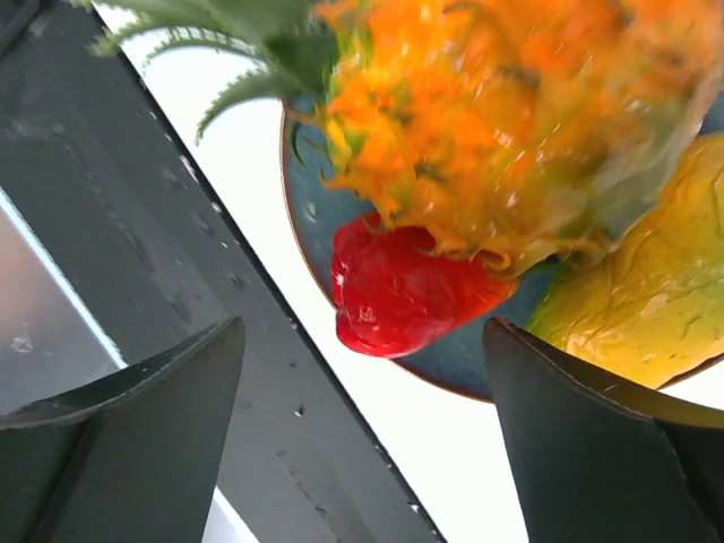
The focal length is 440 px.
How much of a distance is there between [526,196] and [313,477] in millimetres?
238

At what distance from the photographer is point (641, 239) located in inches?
5.58

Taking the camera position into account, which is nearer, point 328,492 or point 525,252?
point 525,252

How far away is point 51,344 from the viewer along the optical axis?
0.991ft

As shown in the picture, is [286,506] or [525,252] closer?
[525,252]

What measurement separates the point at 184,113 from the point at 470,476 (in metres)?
0.259

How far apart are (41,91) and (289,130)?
0.163 metres

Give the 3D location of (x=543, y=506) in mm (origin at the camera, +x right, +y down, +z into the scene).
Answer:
(41, 54, 101)

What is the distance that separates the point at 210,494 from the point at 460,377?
0.130 m

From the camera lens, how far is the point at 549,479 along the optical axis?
0.097 m

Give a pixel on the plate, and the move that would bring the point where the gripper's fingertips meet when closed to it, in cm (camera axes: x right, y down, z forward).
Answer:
(311,221), offset (-2.3, -3.9, 5.6)

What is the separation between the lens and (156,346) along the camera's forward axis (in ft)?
0.918

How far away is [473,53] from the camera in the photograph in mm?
100

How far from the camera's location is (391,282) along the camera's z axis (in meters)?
0.158

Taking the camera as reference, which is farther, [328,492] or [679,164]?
[328,492]

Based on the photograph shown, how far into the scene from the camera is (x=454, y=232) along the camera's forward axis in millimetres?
127

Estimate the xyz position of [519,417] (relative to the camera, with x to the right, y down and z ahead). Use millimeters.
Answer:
(41, 39, 116)

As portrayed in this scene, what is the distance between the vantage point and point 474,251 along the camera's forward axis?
0.436 ft
